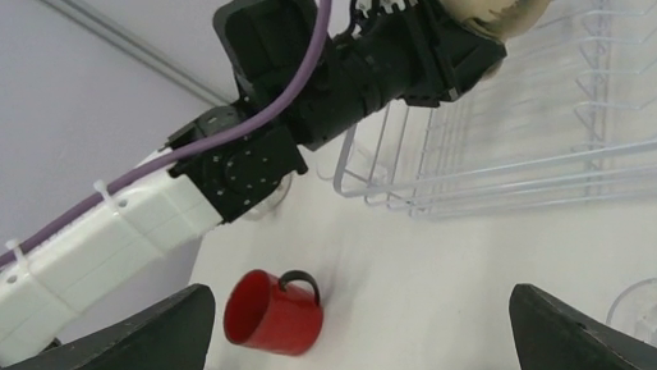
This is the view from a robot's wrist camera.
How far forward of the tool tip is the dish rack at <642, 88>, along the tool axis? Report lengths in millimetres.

About 292mm.

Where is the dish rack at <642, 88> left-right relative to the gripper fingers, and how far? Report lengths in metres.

Right: 0.242m.

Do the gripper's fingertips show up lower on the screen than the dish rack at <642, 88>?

Yes.

